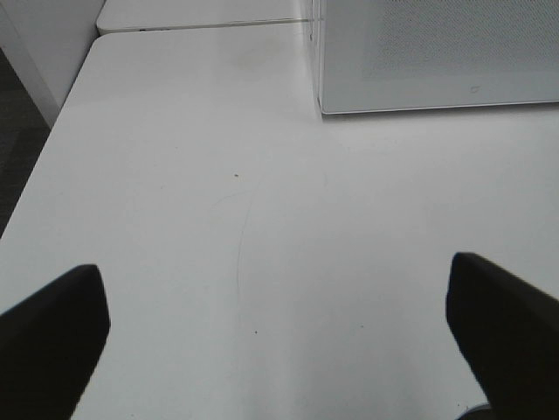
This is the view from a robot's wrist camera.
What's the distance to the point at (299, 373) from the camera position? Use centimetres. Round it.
35 cm
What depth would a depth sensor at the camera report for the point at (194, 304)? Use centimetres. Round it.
39 cm
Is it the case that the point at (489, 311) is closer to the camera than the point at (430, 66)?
yes
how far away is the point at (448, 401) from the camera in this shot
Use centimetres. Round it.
33 cm
